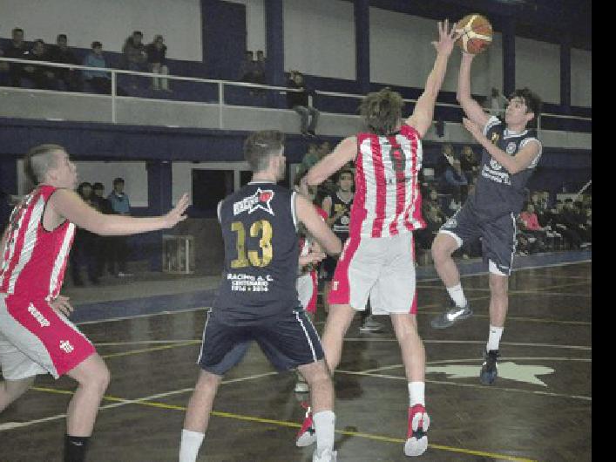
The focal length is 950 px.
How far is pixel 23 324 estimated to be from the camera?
17.1 ft

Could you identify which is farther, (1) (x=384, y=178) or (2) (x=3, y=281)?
(1) (x=384, y=178)

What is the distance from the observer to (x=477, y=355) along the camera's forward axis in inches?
404

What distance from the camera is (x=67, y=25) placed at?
22209 millimetres

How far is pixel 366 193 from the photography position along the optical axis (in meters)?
6.39

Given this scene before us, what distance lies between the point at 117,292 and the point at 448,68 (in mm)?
18478

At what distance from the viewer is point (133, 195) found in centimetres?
2364

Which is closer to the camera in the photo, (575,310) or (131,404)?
(131,404)

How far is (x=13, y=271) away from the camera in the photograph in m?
5.31

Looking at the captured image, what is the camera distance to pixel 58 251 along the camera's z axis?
5330 mm

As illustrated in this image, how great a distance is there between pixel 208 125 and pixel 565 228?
481 inches

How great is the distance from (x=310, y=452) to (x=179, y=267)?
50.6 ft

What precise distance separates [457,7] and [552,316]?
64.7 feet

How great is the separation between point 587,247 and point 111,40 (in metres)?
15.0

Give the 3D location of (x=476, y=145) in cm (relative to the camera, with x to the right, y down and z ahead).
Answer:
(498, -254, 2826)

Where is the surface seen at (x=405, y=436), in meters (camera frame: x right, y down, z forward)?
(0.68, 1.43, 6.66)

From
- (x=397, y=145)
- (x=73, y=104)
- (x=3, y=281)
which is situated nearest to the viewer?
(x=3, y=281)

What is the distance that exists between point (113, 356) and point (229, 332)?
5.39m

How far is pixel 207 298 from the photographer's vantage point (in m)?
16.2

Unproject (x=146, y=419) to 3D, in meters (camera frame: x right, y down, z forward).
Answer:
(-1.23, 1.44, 7.27)

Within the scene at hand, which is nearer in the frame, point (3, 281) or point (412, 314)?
point (3, 281)

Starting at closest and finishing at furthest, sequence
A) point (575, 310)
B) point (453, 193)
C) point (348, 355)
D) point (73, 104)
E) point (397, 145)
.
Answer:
point (397, 145) → point (348, 355) → point (575, 310) → point (73, 104) → point (453, 193)

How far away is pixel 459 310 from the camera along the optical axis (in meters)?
8.77
